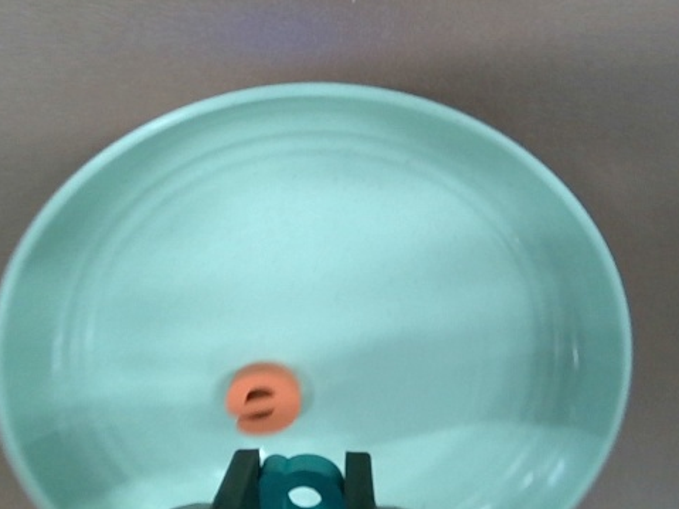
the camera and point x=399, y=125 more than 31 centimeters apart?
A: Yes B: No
B
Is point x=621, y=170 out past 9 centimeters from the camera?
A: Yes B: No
A
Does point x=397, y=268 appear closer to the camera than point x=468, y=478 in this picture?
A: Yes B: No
A
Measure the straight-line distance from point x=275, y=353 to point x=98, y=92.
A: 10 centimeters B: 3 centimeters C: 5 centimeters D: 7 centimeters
A
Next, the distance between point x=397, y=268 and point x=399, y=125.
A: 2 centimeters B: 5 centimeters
B
